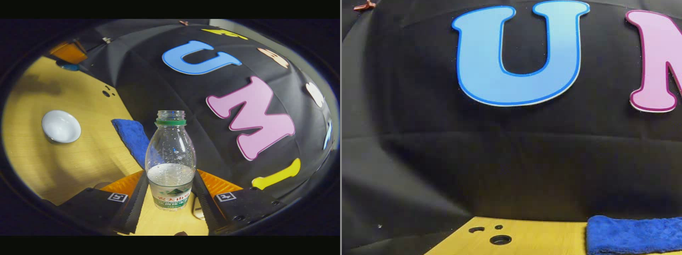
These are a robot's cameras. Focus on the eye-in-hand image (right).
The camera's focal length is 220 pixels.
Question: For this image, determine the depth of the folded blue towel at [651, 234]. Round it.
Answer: About 13 in.

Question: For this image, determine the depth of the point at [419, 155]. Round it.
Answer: About 21 in.

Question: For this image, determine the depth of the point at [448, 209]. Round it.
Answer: About 23 in.

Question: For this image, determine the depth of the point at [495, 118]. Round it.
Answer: About 19 in.

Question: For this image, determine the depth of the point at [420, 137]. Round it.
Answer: About 21 in.

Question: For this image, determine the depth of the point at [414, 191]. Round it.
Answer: About 22 in.

